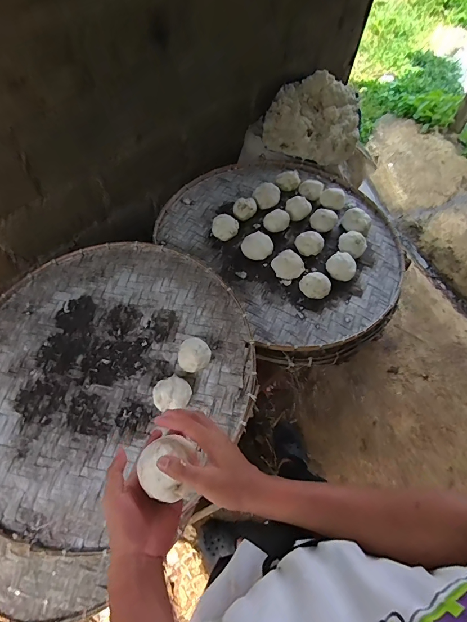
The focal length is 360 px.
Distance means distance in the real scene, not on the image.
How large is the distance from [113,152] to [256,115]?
61.2cm

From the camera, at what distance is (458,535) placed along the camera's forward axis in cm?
34.4

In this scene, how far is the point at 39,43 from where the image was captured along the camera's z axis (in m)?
0.689

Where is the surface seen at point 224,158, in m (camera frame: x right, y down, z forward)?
(-0.032, -0.562, 1.306)

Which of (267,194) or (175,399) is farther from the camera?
(267,194)

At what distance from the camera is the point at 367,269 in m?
1.005

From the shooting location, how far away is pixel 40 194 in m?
0.908

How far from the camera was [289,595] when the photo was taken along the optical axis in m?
0.307

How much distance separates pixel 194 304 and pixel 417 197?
192.3cm

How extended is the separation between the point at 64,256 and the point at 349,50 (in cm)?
139.2

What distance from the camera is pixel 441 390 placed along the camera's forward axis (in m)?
1.507

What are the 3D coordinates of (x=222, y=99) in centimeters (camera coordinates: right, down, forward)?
(-3.6, -68.9, 115.5)

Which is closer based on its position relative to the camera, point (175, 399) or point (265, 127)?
point (175, 399)

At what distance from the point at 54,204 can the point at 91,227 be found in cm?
14.7

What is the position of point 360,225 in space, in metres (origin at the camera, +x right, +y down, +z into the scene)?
(0.373, -0.251, 1.038)

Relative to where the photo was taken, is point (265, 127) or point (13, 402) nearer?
point (13, 402)

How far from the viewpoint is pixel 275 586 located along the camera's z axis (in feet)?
1.097

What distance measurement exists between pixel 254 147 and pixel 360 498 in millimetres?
1235

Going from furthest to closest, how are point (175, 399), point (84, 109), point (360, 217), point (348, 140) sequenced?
point (348, 140), point (360, 217), point (84, 109), point (175, 399)

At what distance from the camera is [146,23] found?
0.826m

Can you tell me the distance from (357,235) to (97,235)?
788mm

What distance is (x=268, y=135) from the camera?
1.249 m

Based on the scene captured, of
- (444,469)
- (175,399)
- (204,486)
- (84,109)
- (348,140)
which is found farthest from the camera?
(444,469)
